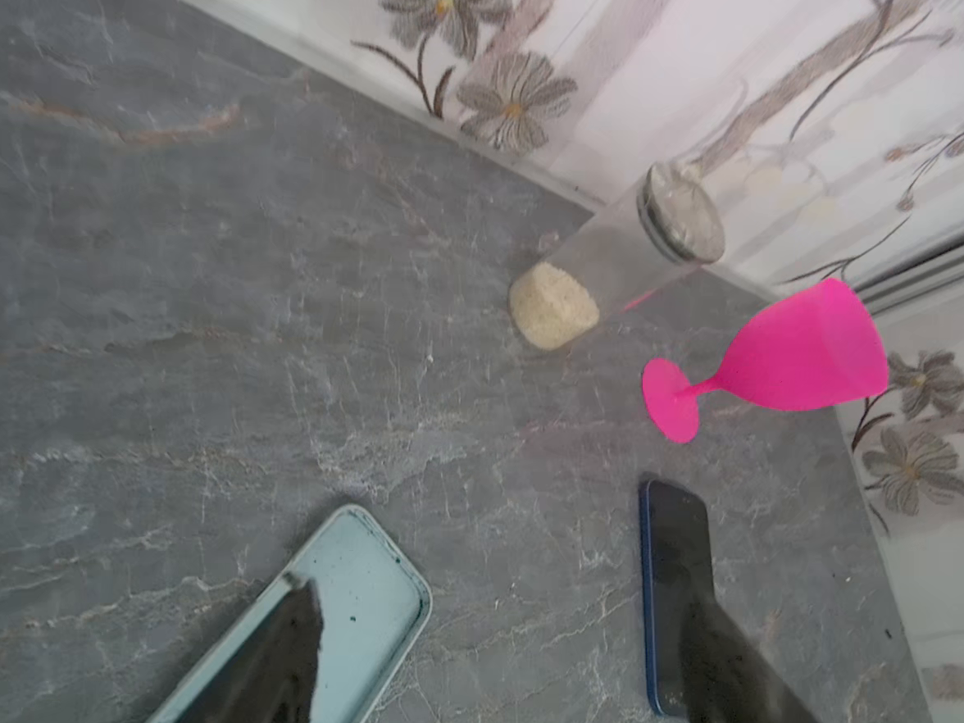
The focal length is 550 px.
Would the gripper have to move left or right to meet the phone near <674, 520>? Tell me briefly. Should be right.
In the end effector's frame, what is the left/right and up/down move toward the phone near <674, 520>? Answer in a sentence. The gripper should go 14.3 centimeters to the right and 25.2 centimeters down.
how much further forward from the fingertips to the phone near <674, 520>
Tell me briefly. About 25.2 centimeters, forward only.
